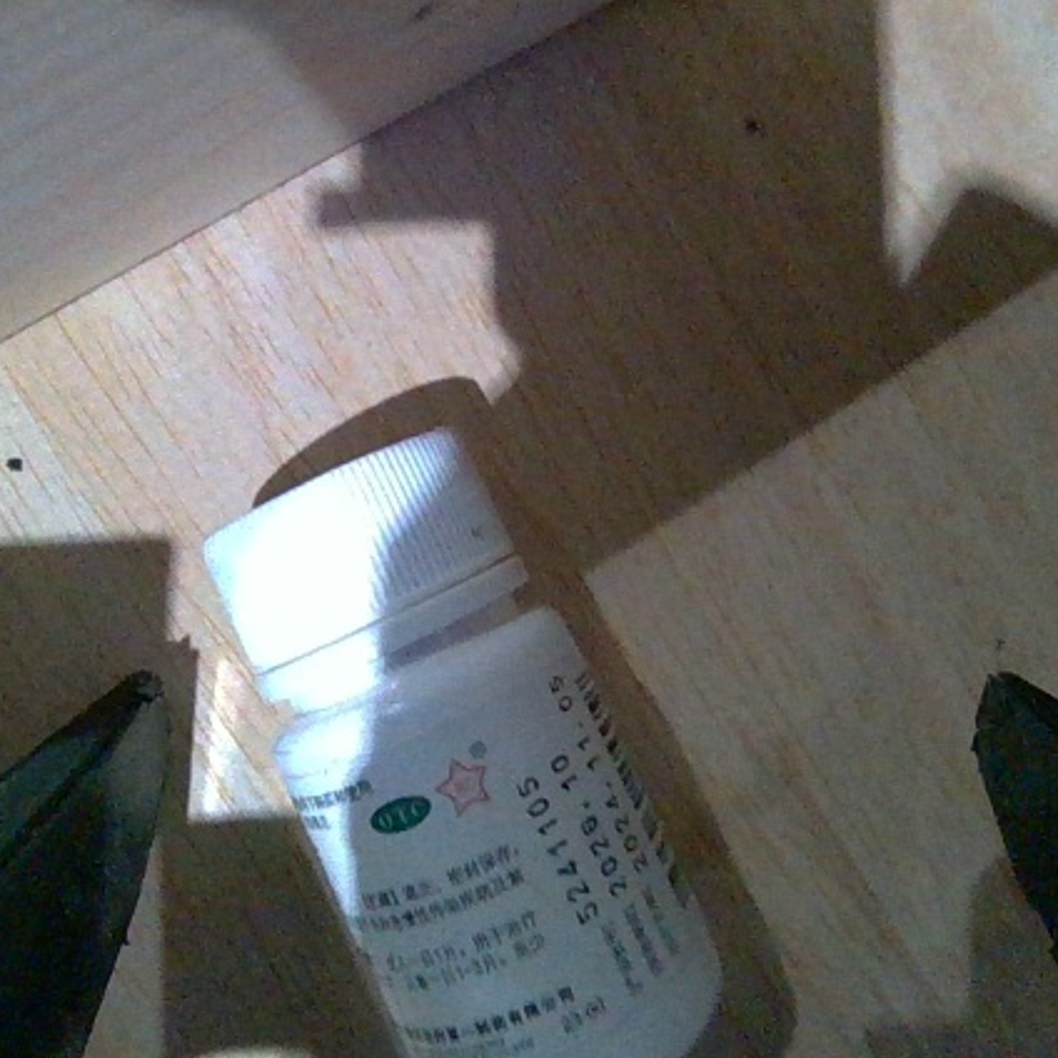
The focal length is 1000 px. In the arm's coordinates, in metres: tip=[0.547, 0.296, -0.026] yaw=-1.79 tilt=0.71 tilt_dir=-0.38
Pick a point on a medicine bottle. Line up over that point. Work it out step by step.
Medicine bottle: pixel (520, 912)
Going straight down, the gripper lands at: (562, 711)
Offset right in the image ~ -0.007 m
Offset up in the image ~ -0.016 m
Image right, in the arm's axes = (cos(yaw), sin(yaw)) = (cos(-1.79), sin(-1.79)) = (-0.217, -0.976)
Image up, in the arm's axes = (-sin(yaw), cos(yaw)) = (0.976, -0.217)
Move = offset right * image right + offset up * image up = -0.007 * (-0.217, -0.976) + (-0.016) * (0.976, -0.217) = (-0.014, 0.010) m
New position = tip + move = (0.547, 0.296) + (-0.014, 0.010) = (0.533, 0.306) m
Distance to move = sqrt((-0.014)**2 + 0.010**2) = 0.017 m
Lined up before the move (within 0.02 m)? 0.017 < 0.02, so yes
